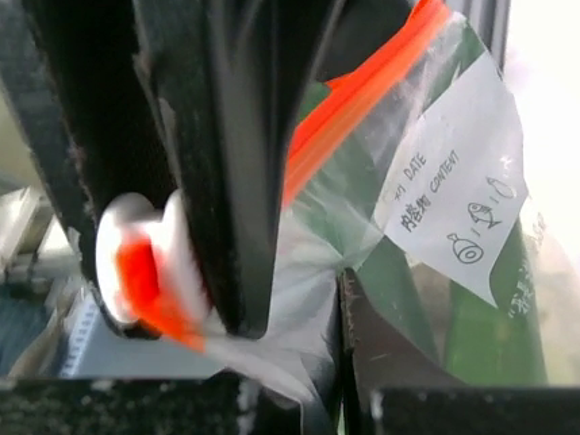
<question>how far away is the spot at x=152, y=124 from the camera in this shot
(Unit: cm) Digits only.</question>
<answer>6.9</answer>
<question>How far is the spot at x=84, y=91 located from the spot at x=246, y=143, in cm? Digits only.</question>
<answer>1.9</answer>
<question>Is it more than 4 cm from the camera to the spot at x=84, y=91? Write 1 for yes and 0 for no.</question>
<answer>1</answer>
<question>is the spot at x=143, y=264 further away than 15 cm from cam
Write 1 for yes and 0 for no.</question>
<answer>0</answer>
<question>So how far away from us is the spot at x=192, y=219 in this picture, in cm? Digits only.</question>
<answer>6.9</answer>
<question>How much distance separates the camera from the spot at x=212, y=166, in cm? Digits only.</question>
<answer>6.3</answer>
